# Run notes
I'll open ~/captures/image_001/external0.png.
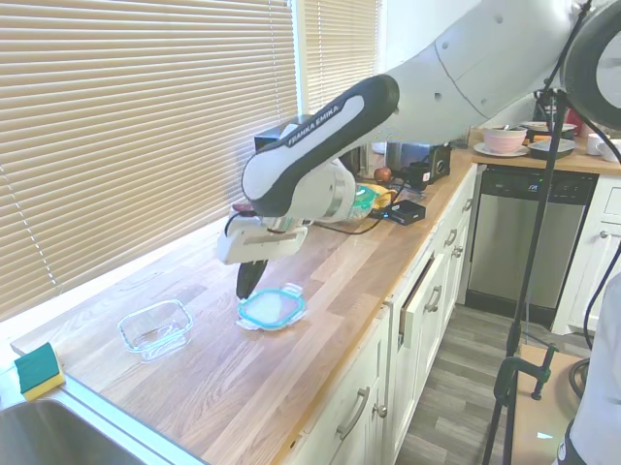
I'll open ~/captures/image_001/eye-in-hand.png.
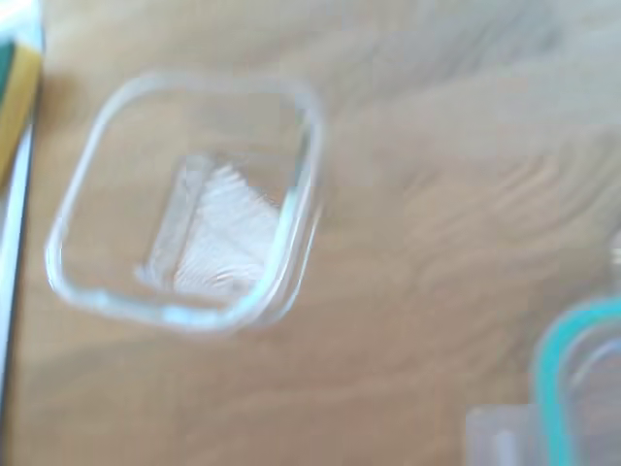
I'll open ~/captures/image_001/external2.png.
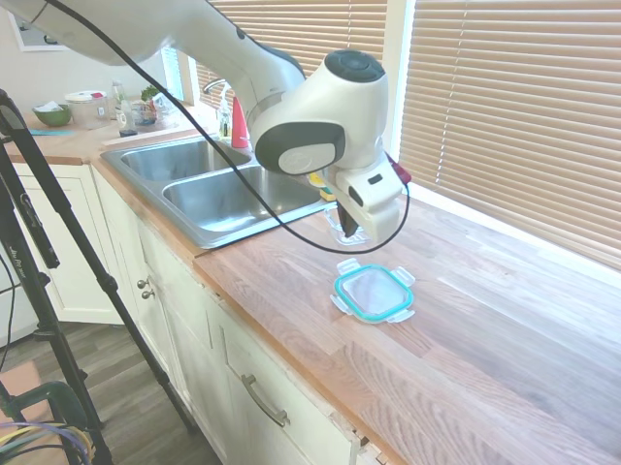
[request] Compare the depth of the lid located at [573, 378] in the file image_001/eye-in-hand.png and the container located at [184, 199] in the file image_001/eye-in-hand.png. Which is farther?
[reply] container
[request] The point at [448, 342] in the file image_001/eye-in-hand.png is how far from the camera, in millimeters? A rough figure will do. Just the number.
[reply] 256
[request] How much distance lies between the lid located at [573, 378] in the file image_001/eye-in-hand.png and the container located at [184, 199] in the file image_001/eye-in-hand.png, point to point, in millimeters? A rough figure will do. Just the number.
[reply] 219
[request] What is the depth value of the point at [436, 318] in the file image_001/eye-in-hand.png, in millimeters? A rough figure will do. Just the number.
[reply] 262
